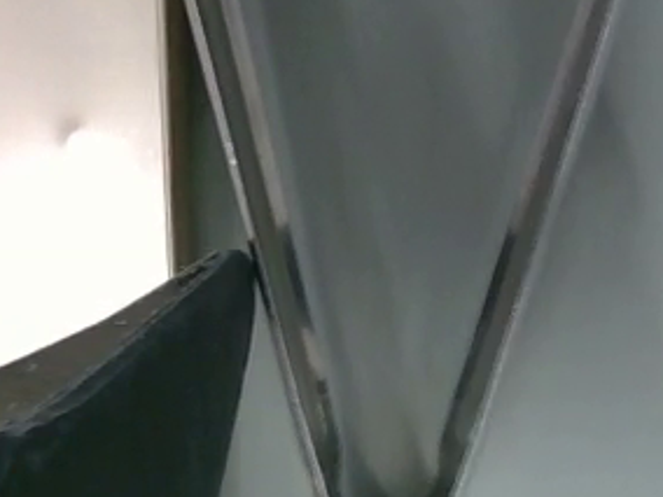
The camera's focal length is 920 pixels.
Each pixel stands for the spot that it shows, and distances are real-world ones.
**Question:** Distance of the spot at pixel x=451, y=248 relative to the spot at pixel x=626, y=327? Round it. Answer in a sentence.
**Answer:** Going straight from the spot at pixel x=626, y=327 to the spot at pixel x=451, y=248 covers 4 cm.

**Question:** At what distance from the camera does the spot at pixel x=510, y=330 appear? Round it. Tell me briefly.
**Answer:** The depth of the spot at pixel x=510, y=330 is 17 cm.

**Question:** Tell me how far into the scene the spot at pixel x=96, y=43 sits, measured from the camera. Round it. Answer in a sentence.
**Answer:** The range from the camera to the spot at pixel x=96, y=43 is 16 cm.

